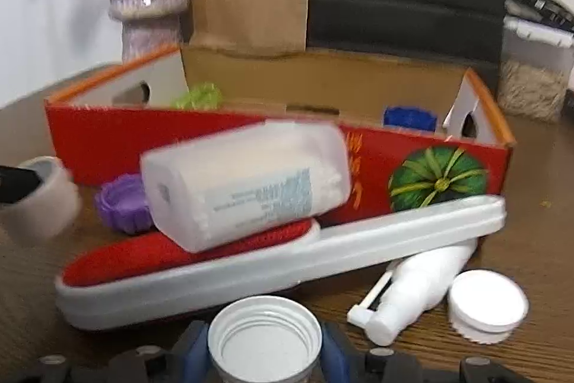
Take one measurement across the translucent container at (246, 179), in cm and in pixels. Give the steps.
Real size: about 9.9 cm
Opposite edges: (149, 208), (348, 155)
Size in pixels = sqrt((348 - 149)^2 + (208 - 155)^2) = 206 px
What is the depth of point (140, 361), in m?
0.092
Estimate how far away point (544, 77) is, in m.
0.462
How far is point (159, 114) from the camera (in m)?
0.274
